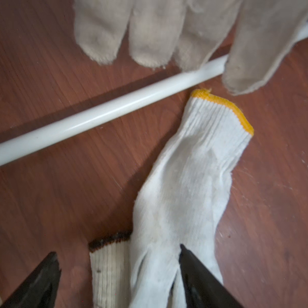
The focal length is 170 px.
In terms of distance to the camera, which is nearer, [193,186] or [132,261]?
[132,261]

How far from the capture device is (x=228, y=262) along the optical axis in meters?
0.174

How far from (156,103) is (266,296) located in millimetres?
201

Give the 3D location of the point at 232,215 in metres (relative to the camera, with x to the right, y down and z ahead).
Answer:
(0.072, 0.056, 0.181)

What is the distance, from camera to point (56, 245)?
0.126 m

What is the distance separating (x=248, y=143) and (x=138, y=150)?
11.6 centimetres

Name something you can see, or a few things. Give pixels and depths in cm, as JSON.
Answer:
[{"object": "dark-cuffed glove", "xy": [108, 267], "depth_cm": 12.0}]

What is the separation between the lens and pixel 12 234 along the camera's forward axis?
115 mm

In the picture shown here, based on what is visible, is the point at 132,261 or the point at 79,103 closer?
the point at 132,261

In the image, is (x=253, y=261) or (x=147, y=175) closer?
(x=147, y=175)

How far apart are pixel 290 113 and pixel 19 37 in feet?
0.923

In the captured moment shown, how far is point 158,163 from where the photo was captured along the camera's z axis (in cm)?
15.0

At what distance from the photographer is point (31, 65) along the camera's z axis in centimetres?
13.6

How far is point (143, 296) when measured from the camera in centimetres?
11.3

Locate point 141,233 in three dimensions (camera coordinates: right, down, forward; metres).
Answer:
(-0.010, 0.054, 0.126)

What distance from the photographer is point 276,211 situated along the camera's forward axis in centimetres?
19.9

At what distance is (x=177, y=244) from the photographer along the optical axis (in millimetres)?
135
